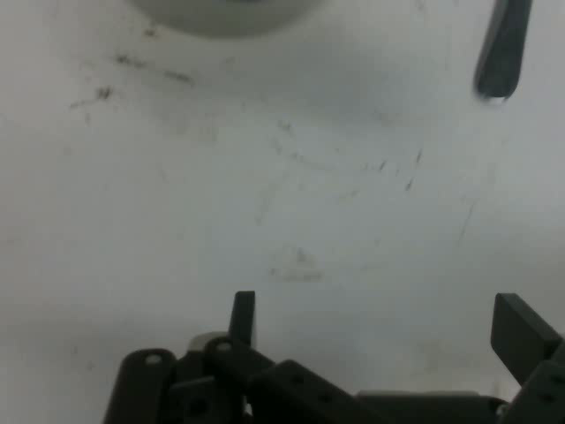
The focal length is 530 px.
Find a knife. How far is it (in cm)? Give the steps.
Pixel: (502, 53)
Edges: (482, 46), (523, 52)
Size in pixels = √((523 - 482)² + (52 - 46)²) = 41 px
Real size ≈ 2.1 cm
Distance = focal length × real size / size in pixels = 530 × 2.1 / 41 = 27.1 cm
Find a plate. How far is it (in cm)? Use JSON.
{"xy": [222, 16], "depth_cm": 29.2}
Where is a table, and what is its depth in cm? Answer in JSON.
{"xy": [291, 177], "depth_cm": 30.4}
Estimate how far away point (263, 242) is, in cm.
31.1
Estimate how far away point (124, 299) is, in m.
0.322
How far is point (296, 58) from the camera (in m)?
0.293
